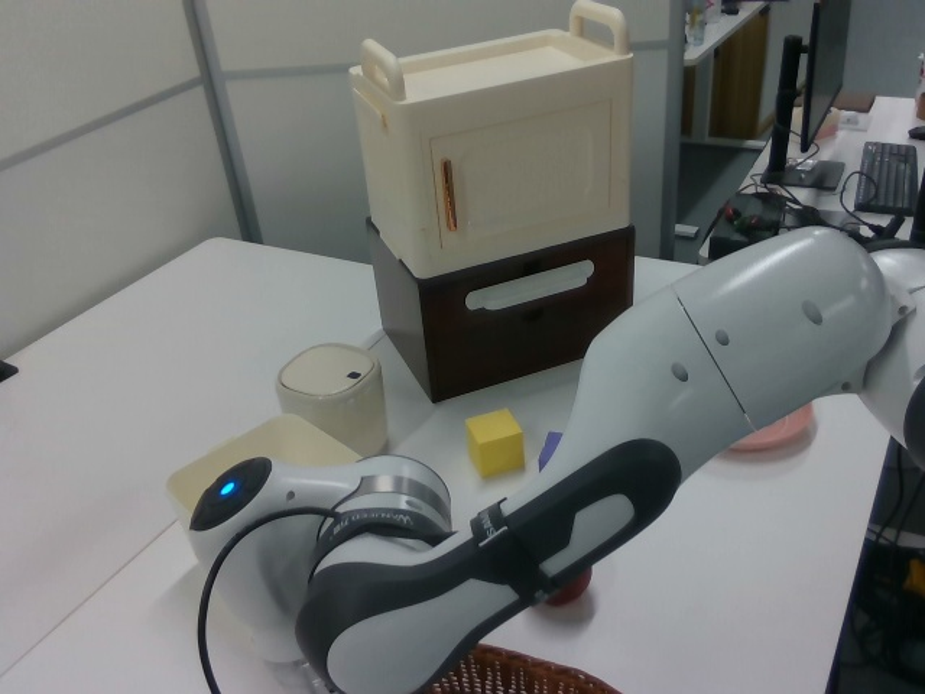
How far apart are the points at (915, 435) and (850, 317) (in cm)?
8.1
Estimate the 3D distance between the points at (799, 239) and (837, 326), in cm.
5.9
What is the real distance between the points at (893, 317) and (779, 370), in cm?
8.9
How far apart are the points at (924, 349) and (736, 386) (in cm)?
11.3
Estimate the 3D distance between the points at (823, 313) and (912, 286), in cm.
8.9
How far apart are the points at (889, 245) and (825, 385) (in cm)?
14.6
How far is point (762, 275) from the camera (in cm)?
52.7
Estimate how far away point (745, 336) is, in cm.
51.9
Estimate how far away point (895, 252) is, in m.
0.603
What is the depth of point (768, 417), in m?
0.542
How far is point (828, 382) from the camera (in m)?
0.537
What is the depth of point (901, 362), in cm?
53.3
